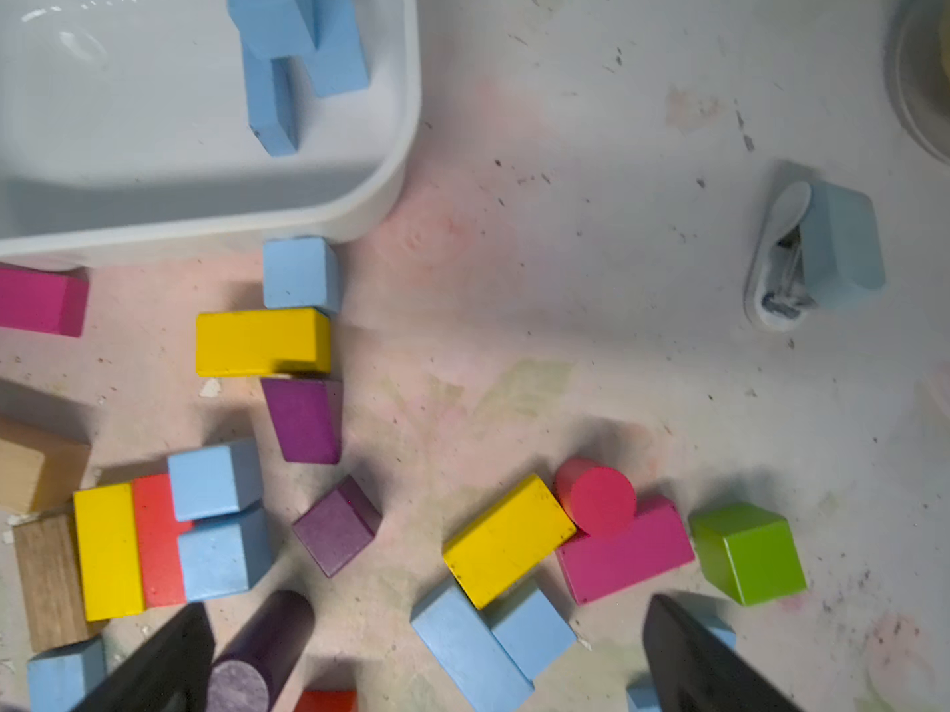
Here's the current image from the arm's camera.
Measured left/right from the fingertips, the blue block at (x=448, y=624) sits 0.5 in to the right.
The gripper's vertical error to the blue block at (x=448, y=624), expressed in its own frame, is 4.4 in down.
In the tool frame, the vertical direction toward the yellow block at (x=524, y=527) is down.
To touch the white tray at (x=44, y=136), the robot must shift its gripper 8.3 in to the left, 3.2 in up and 8.3 in forward.
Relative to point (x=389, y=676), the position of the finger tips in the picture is higher.
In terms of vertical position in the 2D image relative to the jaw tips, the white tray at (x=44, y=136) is further up.
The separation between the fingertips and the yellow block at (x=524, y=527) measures 5.2 in.
